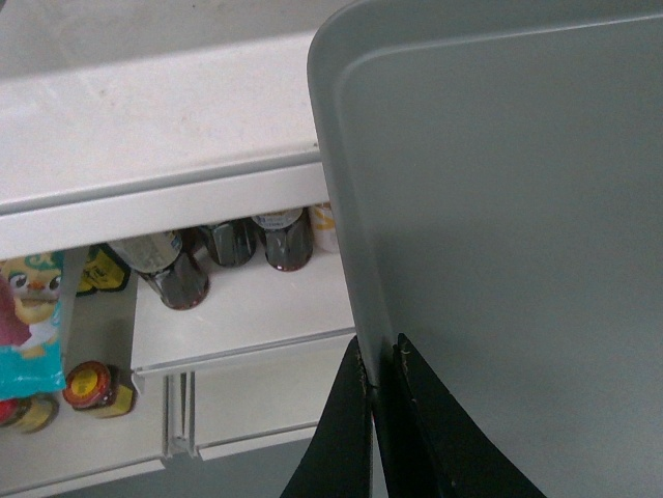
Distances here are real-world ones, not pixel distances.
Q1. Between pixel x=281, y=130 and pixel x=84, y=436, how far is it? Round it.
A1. 0.71 m

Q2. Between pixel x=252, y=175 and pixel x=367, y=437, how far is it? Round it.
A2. 0.22 m

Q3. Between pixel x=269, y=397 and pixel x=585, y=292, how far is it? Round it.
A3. 0.71 m

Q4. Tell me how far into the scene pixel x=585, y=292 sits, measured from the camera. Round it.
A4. 0.11 m

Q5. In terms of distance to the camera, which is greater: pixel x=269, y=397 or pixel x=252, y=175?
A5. pixel x=269, y=397

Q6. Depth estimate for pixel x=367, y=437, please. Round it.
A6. 0.07 m

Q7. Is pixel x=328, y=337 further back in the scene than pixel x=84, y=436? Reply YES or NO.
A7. NO

